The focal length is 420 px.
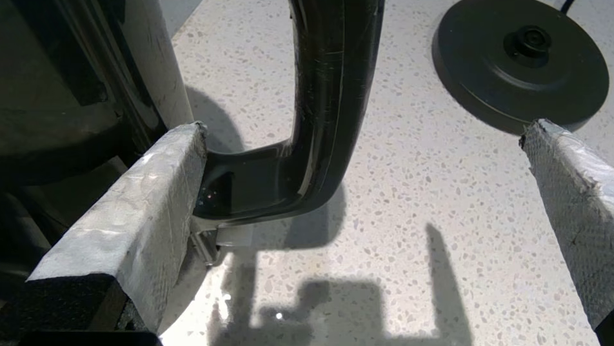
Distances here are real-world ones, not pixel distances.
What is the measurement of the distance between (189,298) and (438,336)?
138 mm

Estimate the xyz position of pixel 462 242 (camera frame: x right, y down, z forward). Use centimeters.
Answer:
(9.8, 4.4, 25.8)

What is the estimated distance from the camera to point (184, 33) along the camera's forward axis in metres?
0.316

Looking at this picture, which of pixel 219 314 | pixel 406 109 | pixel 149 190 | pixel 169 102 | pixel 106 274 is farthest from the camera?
pixel 406 109

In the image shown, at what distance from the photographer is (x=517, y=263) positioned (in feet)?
0.836

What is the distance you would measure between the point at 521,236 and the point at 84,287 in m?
0.260

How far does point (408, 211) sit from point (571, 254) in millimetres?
165

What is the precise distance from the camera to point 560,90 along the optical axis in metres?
0.303

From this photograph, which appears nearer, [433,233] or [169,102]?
[169,102]

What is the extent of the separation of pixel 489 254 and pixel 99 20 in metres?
0.244

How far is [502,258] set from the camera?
0.255 m

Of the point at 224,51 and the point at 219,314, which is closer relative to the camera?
the point at 219,314

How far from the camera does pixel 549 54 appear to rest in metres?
0.310

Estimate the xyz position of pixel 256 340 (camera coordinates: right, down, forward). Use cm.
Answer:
(-2.6, 8.8, 22.2)

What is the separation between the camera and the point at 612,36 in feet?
1.194

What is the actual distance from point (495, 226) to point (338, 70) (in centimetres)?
21.8

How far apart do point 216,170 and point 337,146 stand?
0.063 m

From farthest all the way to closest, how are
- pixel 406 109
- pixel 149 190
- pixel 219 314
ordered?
pixel 406 109 > pixel 219 314 > pixel 149 190

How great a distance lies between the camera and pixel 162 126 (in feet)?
0.429

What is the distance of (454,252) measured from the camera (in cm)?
25.5

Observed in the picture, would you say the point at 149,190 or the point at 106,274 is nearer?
the point at 106,274

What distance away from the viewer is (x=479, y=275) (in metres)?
0.249

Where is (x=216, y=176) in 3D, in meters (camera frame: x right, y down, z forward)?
(-0.034, 0.001, 0.160)
